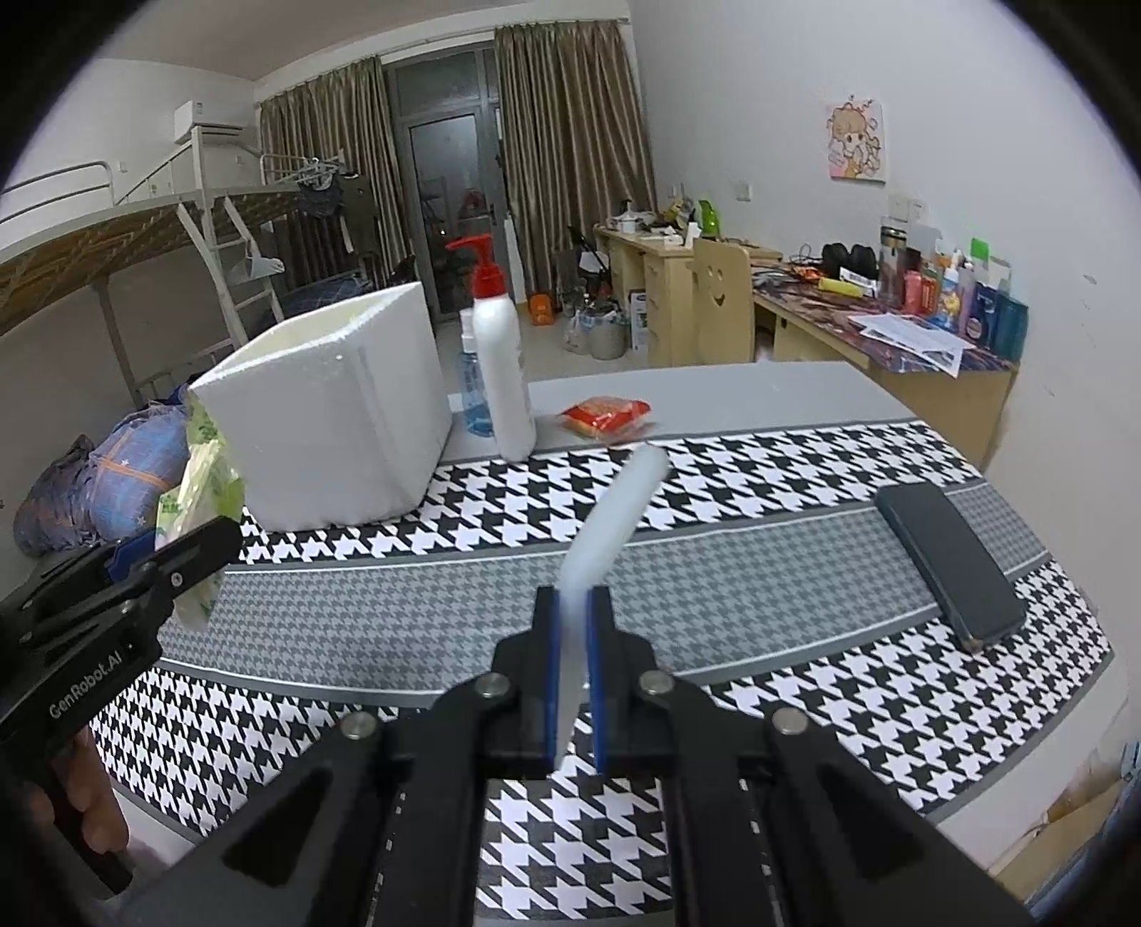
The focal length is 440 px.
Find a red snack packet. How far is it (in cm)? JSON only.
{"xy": [606, 417], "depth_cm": 39.9}
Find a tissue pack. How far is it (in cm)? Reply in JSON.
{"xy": [203, 485], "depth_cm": 12.8}
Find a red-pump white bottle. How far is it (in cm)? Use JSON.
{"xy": [503, 371], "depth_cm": 34.3}
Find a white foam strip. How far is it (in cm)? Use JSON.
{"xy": [613, 513], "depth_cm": 13.4}
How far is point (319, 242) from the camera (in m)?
2.951
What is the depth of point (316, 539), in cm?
33.4
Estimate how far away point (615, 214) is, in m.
3.176
